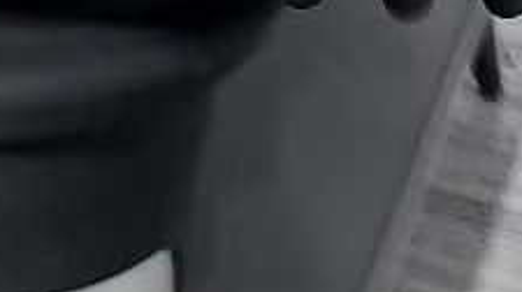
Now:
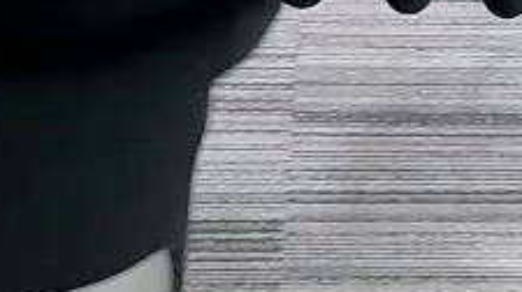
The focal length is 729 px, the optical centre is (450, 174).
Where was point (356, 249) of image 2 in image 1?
out of view
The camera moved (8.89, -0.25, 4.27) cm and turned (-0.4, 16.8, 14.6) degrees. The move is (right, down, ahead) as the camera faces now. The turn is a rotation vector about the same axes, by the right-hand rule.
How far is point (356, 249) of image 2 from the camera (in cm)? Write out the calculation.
In image 1: out of view, so can't triangulate
Depth ≈ 59.6 cm
